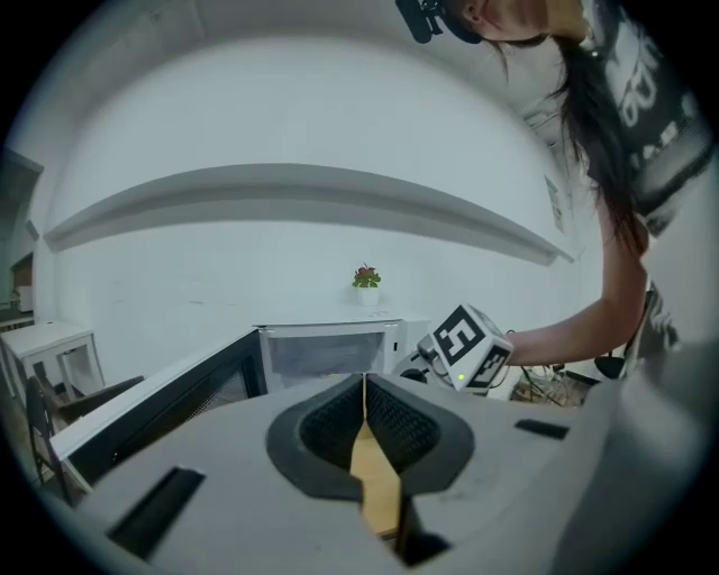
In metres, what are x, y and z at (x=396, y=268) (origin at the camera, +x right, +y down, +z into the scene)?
(0.156, -0.083, 0.760)

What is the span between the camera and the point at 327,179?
1.931ft

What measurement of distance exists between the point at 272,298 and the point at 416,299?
64.0 centimetres

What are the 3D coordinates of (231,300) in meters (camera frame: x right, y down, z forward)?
(-0.529, 0.054, 0.592)

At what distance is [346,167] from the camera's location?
0.528 meters

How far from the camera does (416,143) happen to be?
604 mm

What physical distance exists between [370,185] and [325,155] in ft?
0.708

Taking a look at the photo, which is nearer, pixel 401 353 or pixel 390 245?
pixel 401 353

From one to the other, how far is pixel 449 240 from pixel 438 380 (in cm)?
83.8

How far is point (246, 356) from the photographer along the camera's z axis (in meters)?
0.271

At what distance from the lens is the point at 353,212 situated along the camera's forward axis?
703mm

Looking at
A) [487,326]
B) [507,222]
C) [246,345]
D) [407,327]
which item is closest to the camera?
[487,326]

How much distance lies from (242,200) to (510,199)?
4.846 feet

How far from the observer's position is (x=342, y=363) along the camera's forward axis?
22.98 inches

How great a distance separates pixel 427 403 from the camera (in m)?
0.060

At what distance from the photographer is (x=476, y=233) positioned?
896 mm

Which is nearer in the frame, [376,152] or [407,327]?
[407,327]

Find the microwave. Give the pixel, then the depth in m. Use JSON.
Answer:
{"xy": [331, 348], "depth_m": 0.657}
